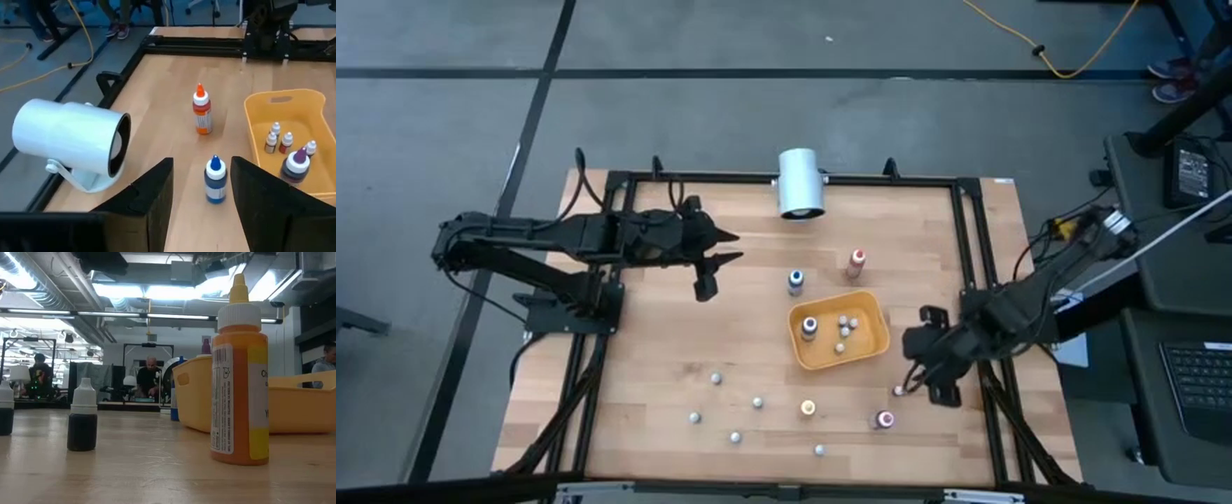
<question>Where along the depth axis is the orange-tipped bottle near (201, 110), counting from the camera in centimetres? Use a full sentence.</question>
<answer>From the viewpoint of this photo, the orange-tipped bottle near (201, 110) is 42.2cm away.</answer>
<question>the depth at the blue-capped bottle near (215, 180) in centimetres? Use a full sentence.</question>
<answer>Seen from the camera, the blue-capped bottle near (215, 180) lies at a depth of 31.4cm.</answer>
<question>Any idea how far the orange-tipped bottle near (201, 110) is from the blue-capped bottle near (215, 180) in centimetres? Use a full sentence.</question>
<answer>The real-world distance between the orange-tipped bottle near (201, 110) and the blue-capped bottle near (215, 180) is approximately 15.1cm.</answer>
<question>Which of the two, point (58, 111) or point (5, 39), is further from the camera? Use a full sentence.</question>
<answer>Of point (58, 111) and point (5, 39), the camera is farther from point (5, 39).</answer>
<question>Using depth, how far is point (28, 21) from point (188, 212) in centimetres? Use a full sentence.</question>
<answer>As the crow flies, point (28, 21) to point (188, 212) is 323.8cm.</answer>
<question>closest to cam between point (17, 65) and point (188, 212)? Use a full sentence.</question>
<answer>Of point (17, 65) and point (188, 212), the shallower in depth is point (188, 212).</answer>
<question>How far back from the lens is point (28, 21) in centimetres? Use a full sentence.</question>
<answer>The estimated depth of point (28, 21) from the camera is 278.3cm.</answer>
<question>i need the depth for point (260, 209)
(Unit: centimetres) Use a full sentence.</question>
<answer>The camera depth at point (260, 209) is 7.3cm.</answer>
